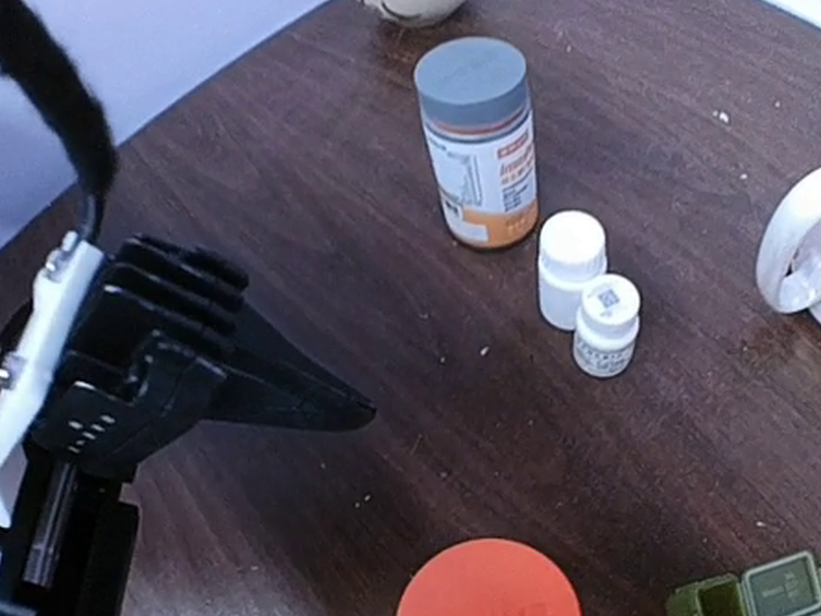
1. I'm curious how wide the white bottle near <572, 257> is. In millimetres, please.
About 31 mm.
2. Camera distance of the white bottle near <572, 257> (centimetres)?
Estimated at 26.1 cm.
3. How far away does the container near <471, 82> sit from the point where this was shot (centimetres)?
25.4 cm.
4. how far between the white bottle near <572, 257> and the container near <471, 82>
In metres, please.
The distance is about 0.089 m.
